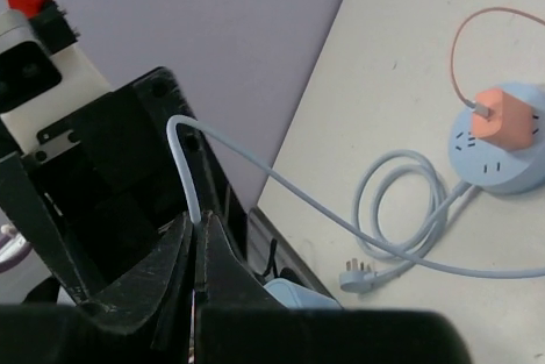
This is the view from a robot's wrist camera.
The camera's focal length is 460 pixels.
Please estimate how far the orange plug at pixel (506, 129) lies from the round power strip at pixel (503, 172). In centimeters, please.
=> 4.8
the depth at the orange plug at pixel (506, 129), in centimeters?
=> 37.2
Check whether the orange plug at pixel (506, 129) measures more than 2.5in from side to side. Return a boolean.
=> false
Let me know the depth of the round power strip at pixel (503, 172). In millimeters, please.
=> 400
